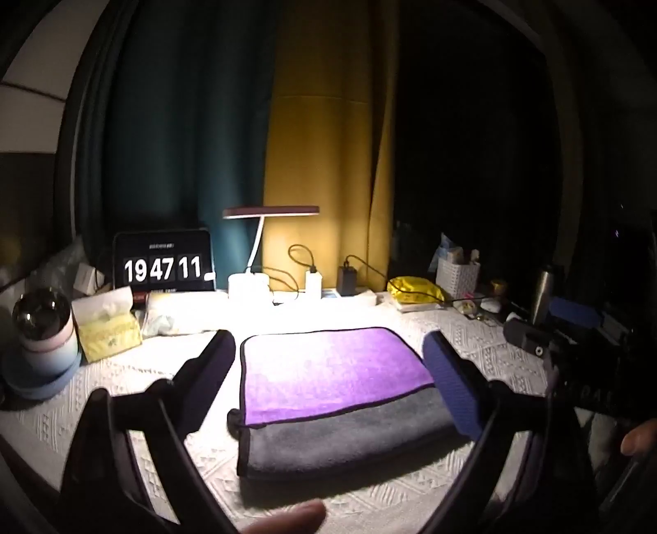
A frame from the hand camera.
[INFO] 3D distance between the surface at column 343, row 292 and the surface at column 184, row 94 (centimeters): 64.3
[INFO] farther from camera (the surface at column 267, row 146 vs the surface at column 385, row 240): surface at column 385, row 240
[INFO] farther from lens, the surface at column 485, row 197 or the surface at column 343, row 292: surface at column 485, row 197
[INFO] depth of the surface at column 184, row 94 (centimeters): 43.3
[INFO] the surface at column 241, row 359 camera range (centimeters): 37.4
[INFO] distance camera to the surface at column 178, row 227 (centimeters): 54.1
